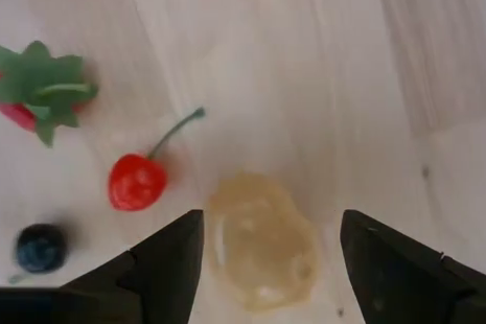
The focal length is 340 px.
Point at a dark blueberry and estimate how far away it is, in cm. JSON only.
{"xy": [41, 248], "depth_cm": 15.2}
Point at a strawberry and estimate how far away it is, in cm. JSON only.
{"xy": [32, 87], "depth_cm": 13.1}
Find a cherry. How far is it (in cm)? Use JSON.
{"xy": [135, 181], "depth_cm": 13.7}
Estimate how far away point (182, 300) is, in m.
0.09
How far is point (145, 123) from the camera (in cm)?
15.3
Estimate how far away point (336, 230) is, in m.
0.15
